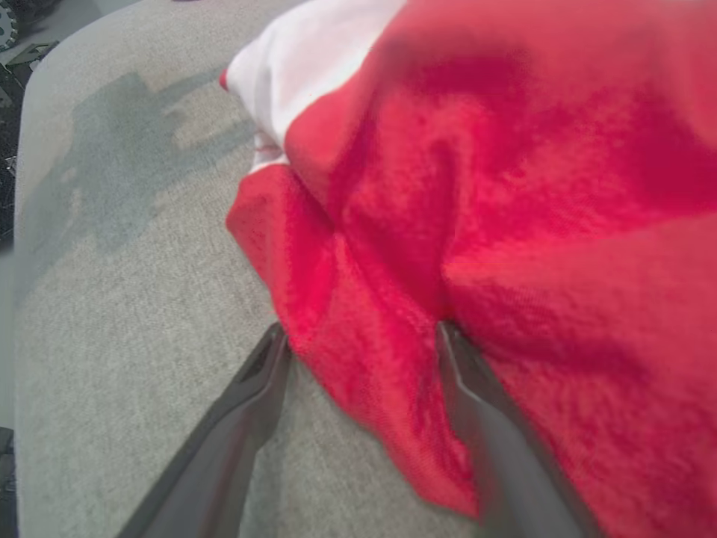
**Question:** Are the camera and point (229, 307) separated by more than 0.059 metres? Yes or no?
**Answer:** yes

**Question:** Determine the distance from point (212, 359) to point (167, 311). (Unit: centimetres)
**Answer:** The 3D distance between point (212, 359) and point (167, 311) comes to 3.4 centimetres.

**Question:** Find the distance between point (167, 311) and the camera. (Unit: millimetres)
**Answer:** The z-distance from the camera to point (167, 311) is 145 millimetres.

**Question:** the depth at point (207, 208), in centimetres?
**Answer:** The z-distance from the camera to point (207, 208) is 17.1 centimetres.

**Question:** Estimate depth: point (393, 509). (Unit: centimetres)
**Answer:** Relative to the camera, point (393, 509) sits at a depth of 8.7 centimetres.

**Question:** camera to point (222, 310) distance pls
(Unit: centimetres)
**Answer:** In camera coordinates, point (222, 310) has a depth of 13.8 centimetres.

